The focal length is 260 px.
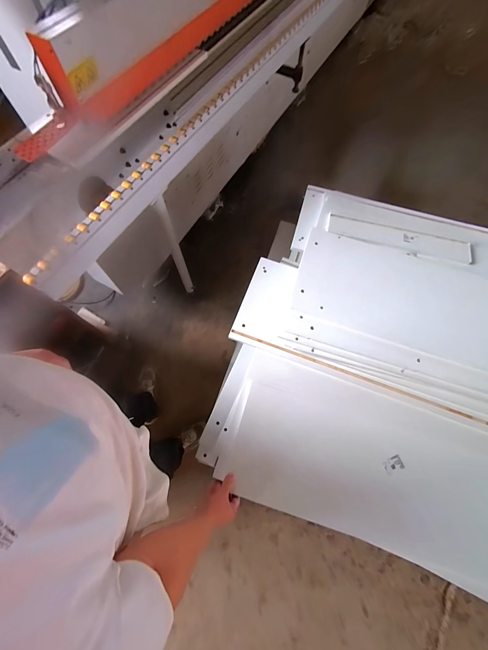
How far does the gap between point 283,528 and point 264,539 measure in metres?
0.10

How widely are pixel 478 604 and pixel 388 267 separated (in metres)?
1.58

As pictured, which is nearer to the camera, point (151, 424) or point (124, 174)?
point (124, 174)

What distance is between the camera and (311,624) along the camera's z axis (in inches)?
42.80

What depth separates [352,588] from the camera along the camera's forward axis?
44.85 inches

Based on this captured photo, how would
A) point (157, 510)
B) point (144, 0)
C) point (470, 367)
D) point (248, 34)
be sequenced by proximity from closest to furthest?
1. point (157, 510)
2. point (470, 367)
3. point (144, 0)
4. point (248, 34)

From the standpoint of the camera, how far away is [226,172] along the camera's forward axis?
172.8 centimetres

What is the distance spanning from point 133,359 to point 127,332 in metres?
0.18

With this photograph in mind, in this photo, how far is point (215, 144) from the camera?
1.50 metres

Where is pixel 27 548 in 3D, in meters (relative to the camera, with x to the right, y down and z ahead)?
(-0.144, 0.149, 0.174)

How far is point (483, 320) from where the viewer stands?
80.8cm

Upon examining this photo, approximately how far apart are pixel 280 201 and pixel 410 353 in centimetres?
138.0

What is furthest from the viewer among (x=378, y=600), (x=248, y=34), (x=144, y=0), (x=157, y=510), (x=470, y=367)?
(x=248, y=34)

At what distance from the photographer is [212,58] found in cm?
113.3

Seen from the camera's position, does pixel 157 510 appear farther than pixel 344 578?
No

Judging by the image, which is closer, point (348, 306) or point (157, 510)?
point (157, 510)

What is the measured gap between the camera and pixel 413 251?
893 millimetres

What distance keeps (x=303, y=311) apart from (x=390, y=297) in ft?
0.93

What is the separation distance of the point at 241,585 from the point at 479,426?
3.723 ft

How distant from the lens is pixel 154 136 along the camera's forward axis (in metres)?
1.04

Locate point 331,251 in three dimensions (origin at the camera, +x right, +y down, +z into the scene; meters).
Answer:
(0.288, -0.244, 0.860)

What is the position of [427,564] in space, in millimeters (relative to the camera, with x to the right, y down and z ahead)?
(472, 616, 680)

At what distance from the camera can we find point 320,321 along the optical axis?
787mm
